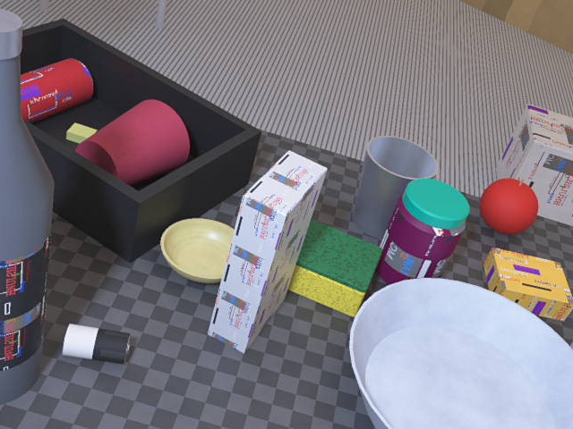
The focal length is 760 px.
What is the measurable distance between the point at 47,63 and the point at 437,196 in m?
0.503

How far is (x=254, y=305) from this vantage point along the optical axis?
650mm

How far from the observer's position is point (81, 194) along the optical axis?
737mm

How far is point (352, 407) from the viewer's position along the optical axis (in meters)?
0.666

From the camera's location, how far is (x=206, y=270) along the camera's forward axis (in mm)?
754

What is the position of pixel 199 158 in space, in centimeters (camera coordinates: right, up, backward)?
(-8.8, 5.7, -77.5)

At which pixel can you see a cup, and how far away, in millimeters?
[140,143], 779 millimeters

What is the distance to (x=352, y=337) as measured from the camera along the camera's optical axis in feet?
2.196

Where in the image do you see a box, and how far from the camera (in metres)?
(265, 248), 0.614 metres

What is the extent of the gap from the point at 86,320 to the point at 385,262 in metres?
0.307

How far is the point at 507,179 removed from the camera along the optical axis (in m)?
0.922

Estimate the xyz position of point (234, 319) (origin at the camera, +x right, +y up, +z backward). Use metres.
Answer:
(-0.046, -0.092, -0.669)

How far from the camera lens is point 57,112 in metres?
0.888

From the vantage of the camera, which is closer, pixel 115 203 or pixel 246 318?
pixel 246 318

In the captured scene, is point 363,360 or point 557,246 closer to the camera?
point 363,360

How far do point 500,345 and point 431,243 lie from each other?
127 mm

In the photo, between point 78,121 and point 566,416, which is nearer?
point 566,416

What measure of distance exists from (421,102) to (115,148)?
6.902ft

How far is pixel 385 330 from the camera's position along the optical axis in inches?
29.02

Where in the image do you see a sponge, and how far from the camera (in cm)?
(334,268), 74.4 cm
